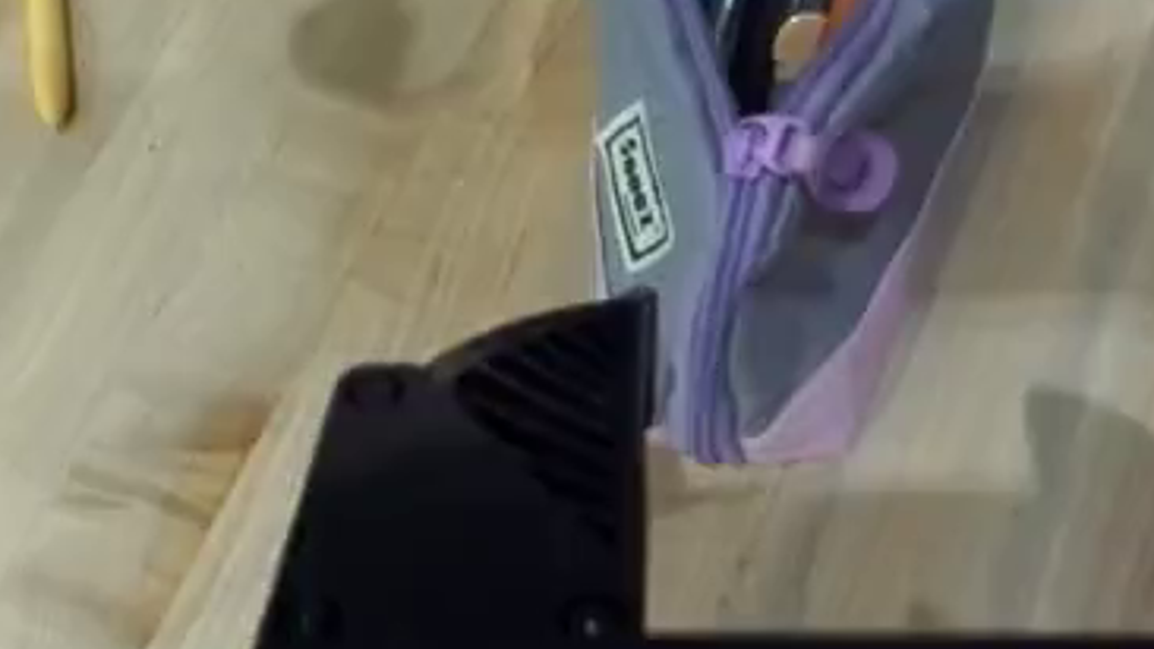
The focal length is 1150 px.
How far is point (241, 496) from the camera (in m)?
0.323
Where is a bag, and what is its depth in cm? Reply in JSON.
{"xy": [761, 206], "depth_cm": 24.8}
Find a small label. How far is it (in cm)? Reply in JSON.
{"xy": [641, 212], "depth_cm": 28.8}
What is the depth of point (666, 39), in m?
0.263
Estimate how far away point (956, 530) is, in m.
0.311
